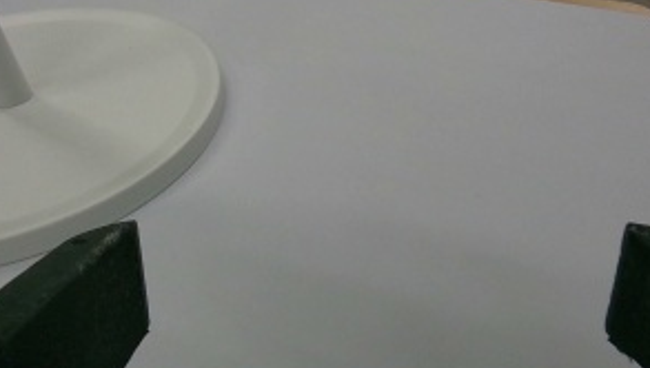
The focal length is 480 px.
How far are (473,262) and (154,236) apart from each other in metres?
0.122

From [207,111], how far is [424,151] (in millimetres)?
105

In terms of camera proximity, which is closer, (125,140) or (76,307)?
(76,307)

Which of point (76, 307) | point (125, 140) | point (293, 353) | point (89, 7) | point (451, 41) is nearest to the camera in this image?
point (76, 307)

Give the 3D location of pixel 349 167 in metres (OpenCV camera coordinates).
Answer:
(0.011, -0.007, 0.217)

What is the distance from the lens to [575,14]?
13.21 inches

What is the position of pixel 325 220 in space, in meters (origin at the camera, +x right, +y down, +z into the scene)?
(0.000, 0.015, 0.193)

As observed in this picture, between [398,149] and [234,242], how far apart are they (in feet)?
0.294

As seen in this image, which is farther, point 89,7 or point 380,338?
point 89,7

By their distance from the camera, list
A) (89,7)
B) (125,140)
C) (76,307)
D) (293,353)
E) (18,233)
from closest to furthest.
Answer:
(76,307) < (293,353) < (18,233) < (125,140) < (89,7)

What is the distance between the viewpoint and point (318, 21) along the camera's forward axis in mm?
329

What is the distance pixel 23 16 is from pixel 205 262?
243 millimetres

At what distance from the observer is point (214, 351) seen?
0.497 ft

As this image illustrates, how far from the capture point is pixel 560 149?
0.740 feet

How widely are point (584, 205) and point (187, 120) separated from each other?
179 mm

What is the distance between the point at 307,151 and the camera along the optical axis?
0.225 m

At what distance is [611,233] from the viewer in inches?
7.34

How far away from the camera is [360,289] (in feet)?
0.553

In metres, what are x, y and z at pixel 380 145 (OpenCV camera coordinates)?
(0.026, -0.018, 0.229)

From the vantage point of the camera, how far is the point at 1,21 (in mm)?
309

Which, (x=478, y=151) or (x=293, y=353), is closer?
(x=293, y=353)

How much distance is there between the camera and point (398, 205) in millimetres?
199
